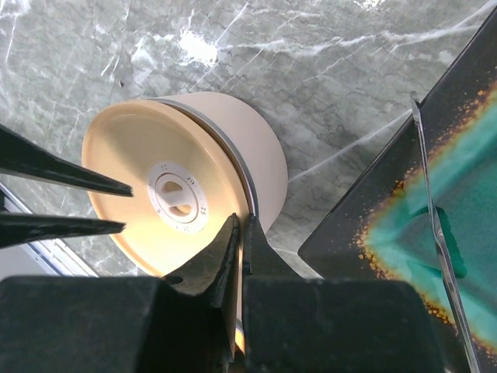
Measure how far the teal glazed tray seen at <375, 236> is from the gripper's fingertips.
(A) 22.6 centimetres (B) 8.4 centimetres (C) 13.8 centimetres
(B) 8.4 centimetres
